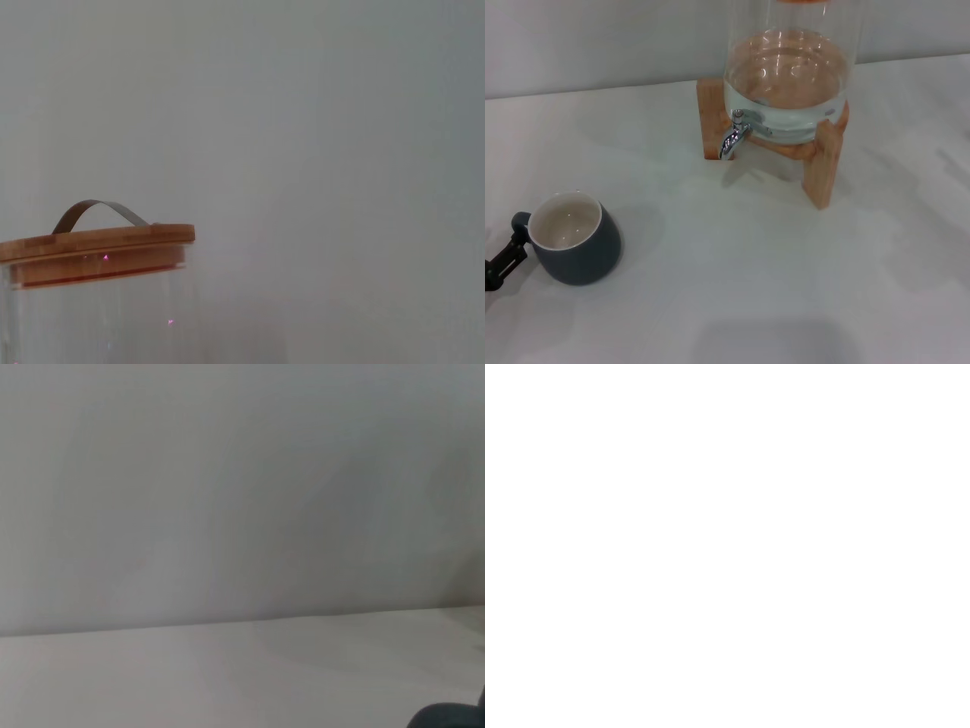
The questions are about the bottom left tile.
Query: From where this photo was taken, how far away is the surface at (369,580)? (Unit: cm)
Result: 52.2 centimetres
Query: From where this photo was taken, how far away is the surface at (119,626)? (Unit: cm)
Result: 44.8 centimetres
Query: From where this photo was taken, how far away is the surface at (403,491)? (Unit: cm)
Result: 50.3 centimetres
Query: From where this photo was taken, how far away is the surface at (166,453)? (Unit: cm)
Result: 41.2 centimetres
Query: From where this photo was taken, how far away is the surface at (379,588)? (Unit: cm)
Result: 52.9 centimetres
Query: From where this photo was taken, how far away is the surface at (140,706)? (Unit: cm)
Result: 31.7 centimetres
